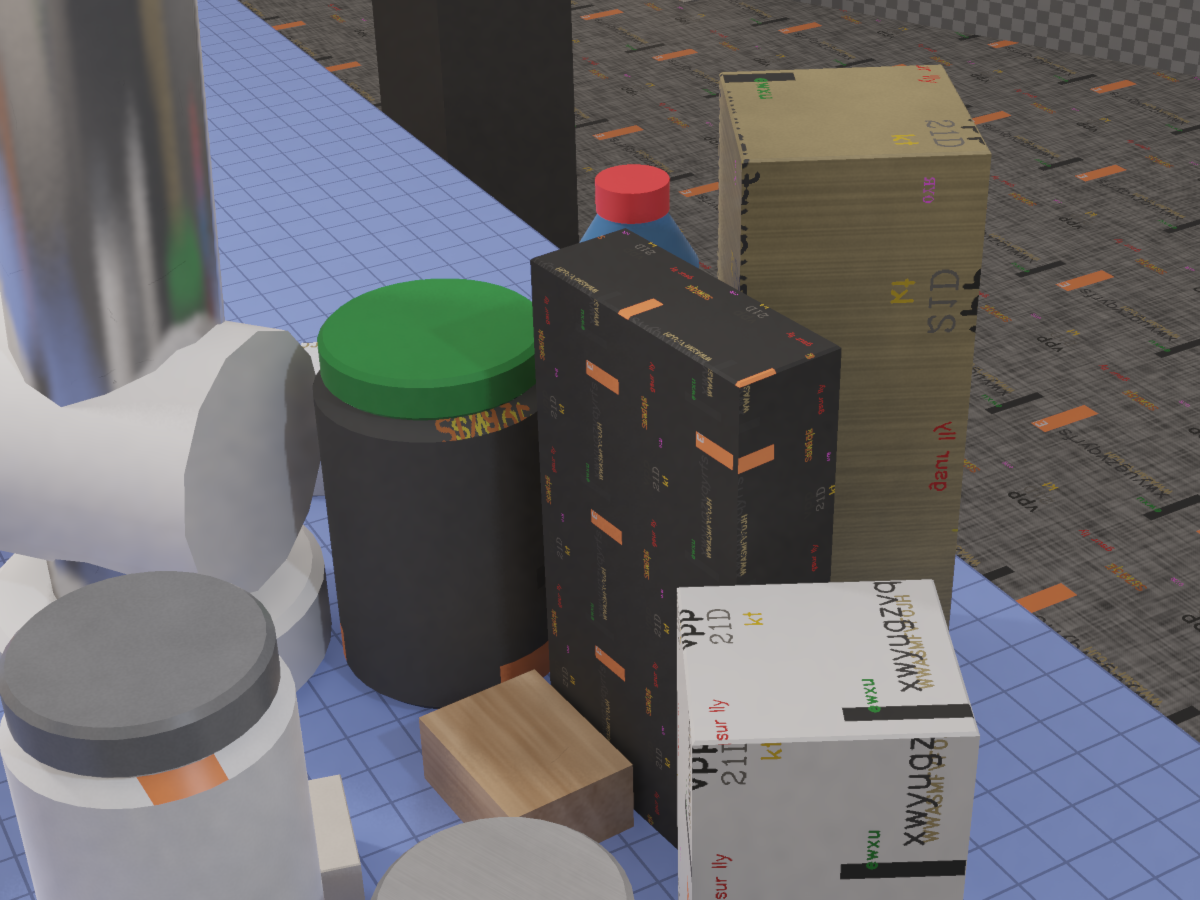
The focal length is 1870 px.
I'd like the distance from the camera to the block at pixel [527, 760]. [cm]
Approximately 59.7 cm.

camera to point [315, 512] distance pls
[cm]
Approximately 77.3 cm.

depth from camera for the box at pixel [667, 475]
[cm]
Approximately 52.8 cm.

